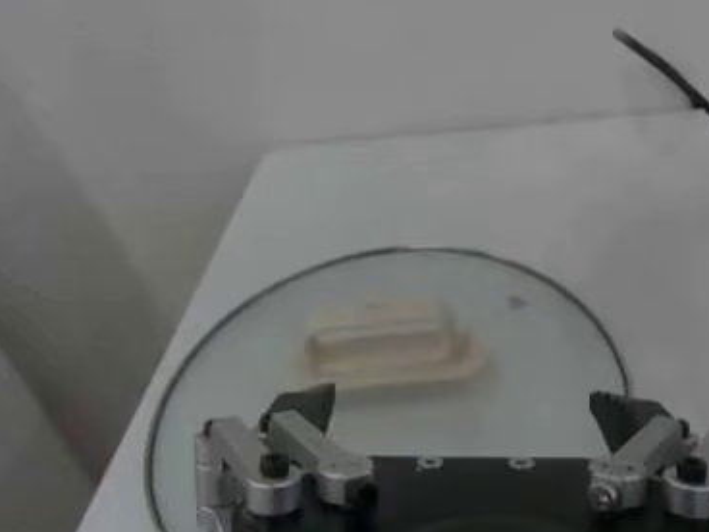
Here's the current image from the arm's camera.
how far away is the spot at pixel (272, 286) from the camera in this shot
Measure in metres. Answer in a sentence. The spot at pixel (272, 286) is at a depth of 0.484 metres.
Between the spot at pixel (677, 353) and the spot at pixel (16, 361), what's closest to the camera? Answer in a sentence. Comparing the spot at pixel (677, 353) with the spot at pixel (16, 361), the nearer to the camera is the spot at pixel (677, 353).
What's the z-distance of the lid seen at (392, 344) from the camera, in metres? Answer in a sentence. The estimated depth of the lid seen at (392, 344) from the camera is 0.351 metres.
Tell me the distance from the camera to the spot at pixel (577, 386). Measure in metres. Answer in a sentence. Relative to the camera, the spot at pixel (577, 386) sits at a depth of 0.364 metres.
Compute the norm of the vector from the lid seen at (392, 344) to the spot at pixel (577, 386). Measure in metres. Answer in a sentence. Between the lid seen at (392, 344) and the spot at pixel (577, 386), the distance is 0.115 metres.
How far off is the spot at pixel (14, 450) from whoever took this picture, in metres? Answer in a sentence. The spot at pixel (14, 450) sits 0.718 metres from the camera.
